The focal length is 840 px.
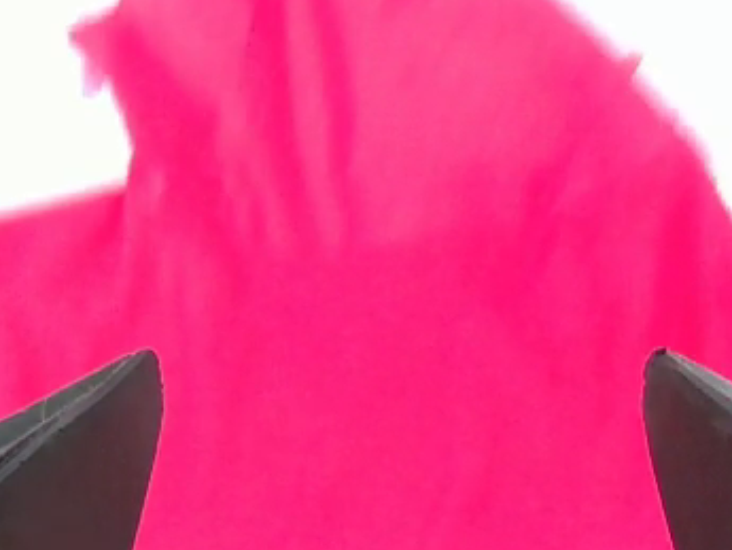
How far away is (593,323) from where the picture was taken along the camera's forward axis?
0.280m

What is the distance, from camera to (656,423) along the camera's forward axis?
140mm

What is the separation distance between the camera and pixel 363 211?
29.7 centimetres

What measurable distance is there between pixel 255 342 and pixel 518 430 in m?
0.100

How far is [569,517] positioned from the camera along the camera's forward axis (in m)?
0.282

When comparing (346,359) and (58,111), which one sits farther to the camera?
(58,111)

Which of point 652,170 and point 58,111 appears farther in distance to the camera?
point 58,111

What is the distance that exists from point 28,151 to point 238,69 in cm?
9.8

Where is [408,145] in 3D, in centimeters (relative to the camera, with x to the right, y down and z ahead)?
(1.5, -4.5, 29.3)

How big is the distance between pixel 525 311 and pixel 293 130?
10.4 cm

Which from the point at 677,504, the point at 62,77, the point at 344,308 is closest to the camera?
the point at 677,504

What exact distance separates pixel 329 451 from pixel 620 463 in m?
0.102

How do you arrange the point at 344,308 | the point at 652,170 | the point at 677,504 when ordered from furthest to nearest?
the point at 344,308 → the point at 652,170 → the point at 677,504

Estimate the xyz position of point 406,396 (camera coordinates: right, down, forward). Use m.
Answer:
(0.014, 0.043, 0.295)

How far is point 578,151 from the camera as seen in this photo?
0.916 feet

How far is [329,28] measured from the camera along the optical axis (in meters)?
0.296

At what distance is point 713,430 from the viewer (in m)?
0.114

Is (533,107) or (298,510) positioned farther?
(298,510)

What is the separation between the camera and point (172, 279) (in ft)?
1.036

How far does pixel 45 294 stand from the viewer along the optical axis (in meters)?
0.330

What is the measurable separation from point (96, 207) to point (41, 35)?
2.87 inches

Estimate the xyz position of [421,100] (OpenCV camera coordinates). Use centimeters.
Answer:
(2.0, -6.1, 29.2)

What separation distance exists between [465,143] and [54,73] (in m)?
0.166
